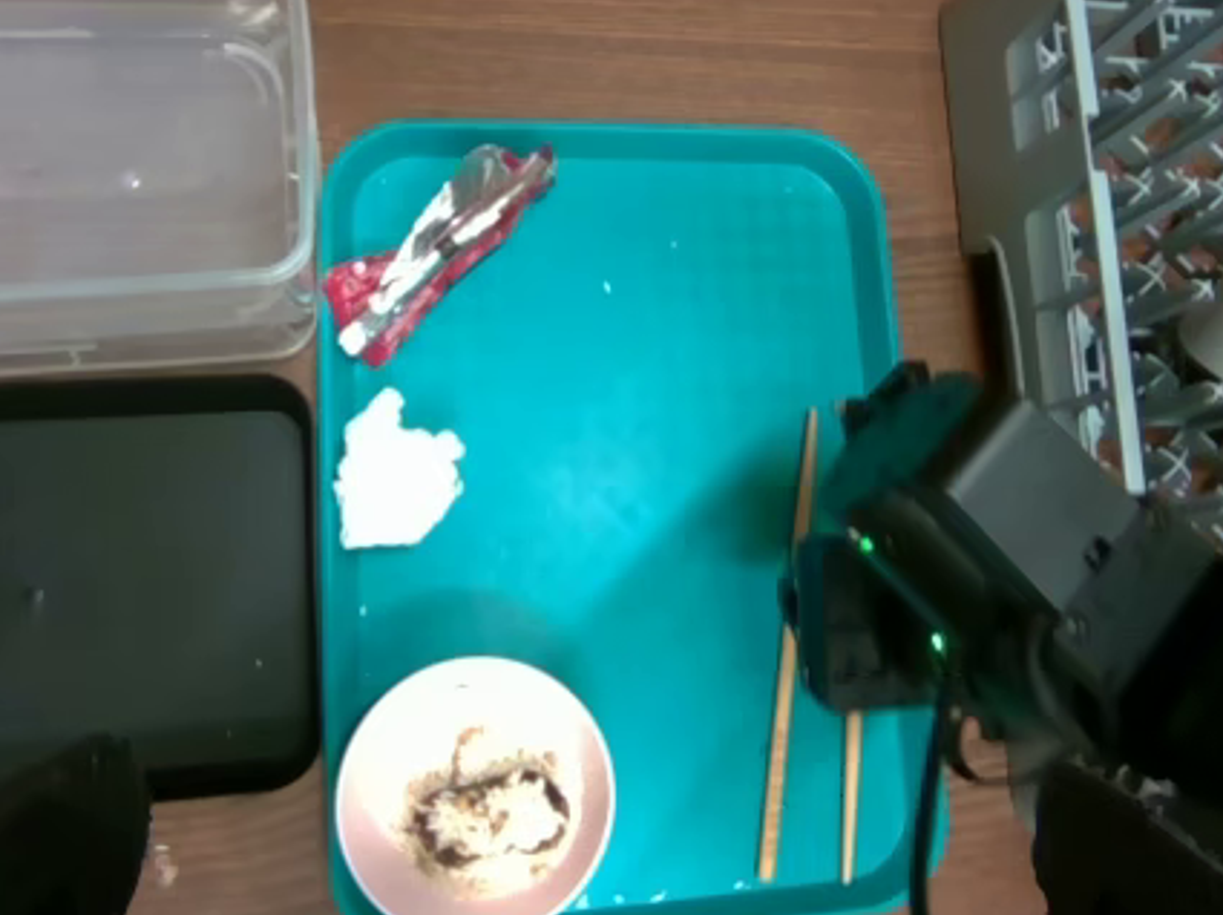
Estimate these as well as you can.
Q: The location of the bowl seen at <473, 692>: how do I move the teal plastic tray seen at <671, 312> there, using the camera's left/right, up/down and forward/back? In millimetres, please.
A: left: 97 millimetres, down: 186 millimetres, back: 71 millimetres
Q: Is the bowl seen at <473, 692> skinnier than 60 millimetres? Reply YES or NO.
A: NO
